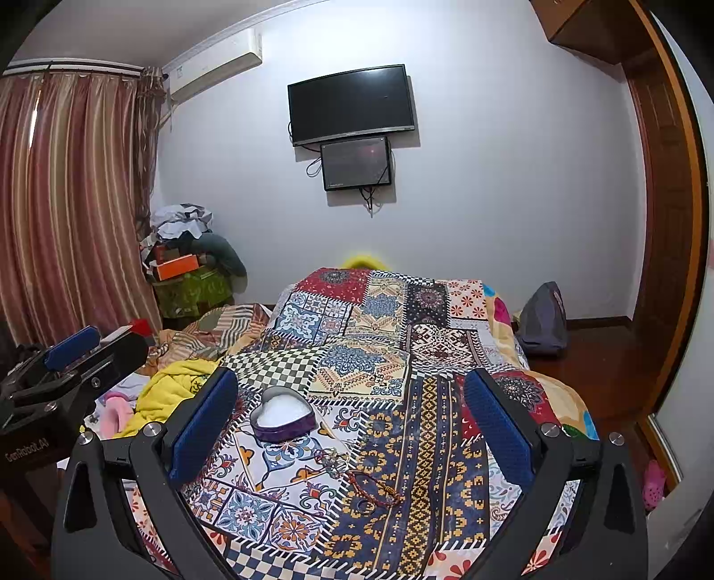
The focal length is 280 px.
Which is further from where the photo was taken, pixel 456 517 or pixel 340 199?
pixel 340 199

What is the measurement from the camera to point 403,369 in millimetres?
500

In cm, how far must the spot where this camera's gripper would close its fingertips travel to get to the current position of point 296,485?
27.1

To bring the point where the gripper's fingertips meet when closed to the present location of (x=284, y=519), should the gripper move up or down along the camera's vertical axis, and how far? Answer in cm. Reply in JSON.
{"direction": "down", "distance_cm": 21.7}

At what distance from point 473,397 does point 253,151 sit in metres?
1.93

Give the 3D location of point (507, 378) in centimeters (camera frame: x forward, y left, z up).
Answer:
(41.0, -27.9, -14.6)

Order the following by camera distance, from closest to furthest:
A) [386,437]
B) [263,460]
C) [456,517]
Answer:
1. [456,517]
2. [263,460]
3. [386,437]

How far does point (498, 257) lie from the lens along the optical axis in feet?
4.83

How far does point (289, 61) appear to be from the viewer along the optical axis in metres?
1.31

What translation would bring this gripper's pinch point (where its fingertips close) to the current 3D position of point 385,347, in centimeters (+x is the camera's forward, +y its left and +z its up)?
(50.0, -8.6, -8.4)

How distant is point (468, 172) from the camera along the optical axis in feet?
4.42

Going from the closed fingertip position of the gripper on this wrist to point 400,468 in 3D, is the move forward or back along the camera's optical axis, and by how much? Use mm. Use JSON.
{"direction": "forward", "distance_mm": 184}

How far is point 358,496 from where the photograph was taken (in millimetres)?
272

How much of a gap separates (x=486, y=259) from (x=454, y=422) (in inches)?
54.25

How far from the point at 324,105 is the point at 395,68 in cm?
47.4

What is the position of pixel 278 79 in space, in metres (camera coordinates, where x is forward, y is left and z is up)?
(1.372, 0.462, 1.433)

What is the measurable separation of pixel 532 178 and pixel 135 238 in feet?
8.77

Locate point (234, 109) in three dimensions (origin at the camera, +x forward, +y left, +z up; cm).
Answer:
(151.0, 80.7, 131.4)

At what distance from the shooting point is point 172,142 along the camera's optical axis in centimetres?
169.7

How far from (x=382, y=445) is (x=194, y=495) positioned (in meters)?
0.28

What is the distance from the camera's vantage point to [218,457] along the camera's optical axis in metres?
0.32

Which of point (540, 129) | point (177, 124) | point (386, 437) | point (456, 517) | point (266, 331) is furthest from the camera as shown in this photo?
point (177, 124)

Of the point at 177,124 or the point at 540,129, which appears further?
the point at 177,124

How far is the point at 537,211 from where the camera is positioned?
1300mm

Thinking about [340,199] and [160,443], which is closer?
[160,443]

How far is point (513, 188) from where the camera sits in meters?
1.30

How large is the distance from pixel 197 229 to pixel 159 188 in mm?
860
